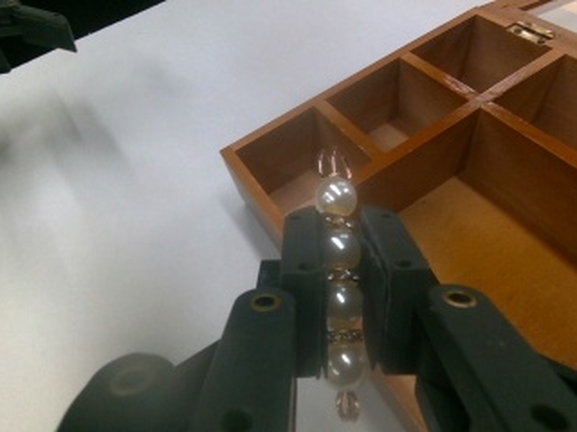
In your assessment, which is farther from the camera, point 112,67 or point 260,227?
point 112,67

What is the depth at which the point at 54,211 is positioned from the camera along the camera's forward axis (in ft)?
0.956

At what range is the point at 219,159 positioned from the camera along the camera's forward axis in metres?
0.288

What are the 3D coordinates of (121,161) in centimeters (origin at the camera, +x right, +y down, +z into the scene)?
(-12.9, -4.3, 30.8)

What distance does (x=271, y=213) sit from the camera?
186mm

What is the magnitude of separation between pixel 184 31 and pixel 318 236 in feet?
1.278

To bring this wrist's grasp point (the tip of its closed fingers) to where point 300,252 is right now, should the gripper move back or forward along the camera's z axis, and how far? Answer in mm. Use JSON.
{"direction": "back", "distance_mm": 31}

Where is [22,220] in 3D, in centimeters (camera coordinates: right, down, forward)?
(-19.5, 0.3, 29.2)

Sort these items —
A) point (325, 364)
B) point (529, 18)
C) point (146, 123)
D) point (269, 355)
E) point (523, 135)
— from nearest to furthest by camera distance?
point (269, 355), point (325, 364), point (523, 135), point (529, 18), point (146, 123)

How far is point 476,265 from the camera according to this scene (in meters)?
0.202

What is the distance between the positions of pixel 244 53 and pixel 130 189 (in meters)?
0.168

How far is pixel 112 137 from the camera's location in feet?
1.073

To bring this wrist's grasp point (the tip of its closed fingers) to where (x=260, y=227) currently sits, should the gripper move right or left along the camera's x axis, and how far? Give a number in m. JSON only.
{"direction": "left", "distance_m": 0.030}

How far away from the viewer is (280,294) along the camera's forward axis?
0.071m

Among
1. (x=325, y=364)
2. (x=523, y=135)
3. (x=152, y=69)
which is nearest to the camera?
(x=325, y=364)

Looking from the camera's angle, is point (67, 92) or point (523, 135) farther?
point (67, 92)

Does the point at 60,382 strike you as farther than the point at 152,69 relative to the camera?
No

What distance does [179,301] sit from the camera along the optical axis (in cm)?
22.8

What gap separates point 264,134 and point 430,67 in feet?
0.342

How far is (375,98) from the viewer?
249 millimetres

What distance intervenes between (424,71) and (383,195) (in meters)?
0.080

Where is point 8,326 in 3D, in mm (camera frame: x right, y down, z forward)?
(-170, 67, 241)

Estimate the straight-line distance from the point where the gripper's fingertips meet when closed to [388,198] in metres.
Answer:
0.108

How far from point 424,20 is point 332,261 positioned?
325 millimetres

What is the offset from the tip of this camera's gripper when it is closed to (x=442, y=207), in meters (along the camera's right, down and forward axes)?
(0.077, -0.013, 0.113)

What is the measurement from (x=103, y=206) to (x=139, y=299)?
0.088 m

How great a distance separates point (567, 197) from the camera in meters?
0.180
